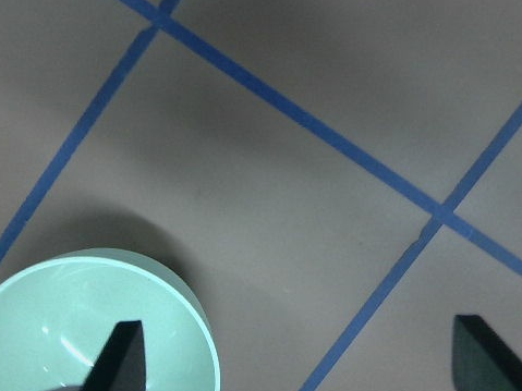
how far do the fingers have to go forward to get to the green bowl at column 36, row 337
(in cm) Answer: 16.2 centimeters
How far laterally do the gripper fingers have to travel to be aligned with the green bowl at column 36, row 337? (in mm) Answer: left 158 millimeters
